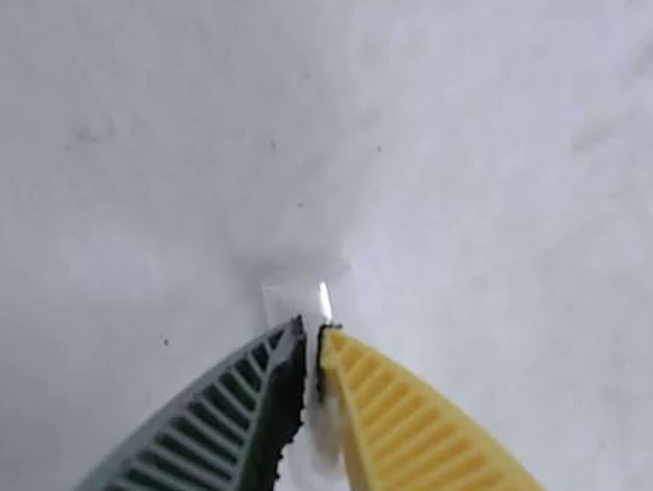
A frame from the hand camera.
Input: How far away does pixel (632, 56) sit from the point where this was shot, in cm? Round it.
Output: Approximately 12 cm.
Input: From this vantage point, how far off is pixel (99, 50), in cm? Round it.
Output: That's 12 cm.
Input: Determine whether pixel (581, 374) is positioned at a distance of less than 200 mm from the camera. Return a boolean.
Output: True
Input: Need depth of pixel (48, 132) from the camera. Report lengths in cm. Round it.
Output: 13 cm, roughly.
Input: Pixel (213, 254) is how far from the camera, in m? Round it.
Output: 0.13 m, roughly.
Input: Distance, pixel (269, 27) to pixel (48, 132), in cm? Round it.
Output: They're about 4 cm apart.
